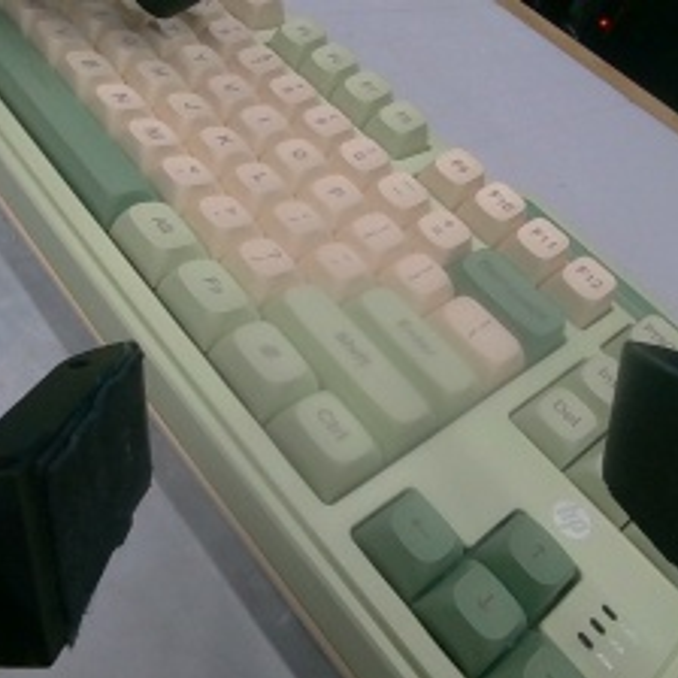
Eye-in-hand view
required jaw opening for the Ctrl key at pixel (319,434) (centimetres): 2.2
